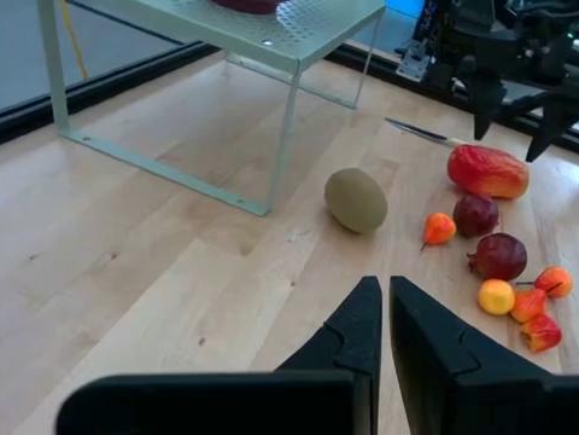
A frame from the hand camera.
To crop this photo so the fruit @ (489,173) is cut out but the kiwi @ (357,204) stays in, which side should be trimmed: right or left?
right
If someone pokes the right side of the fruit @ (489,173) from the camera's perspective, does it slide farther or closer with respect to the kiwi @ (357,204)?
closer
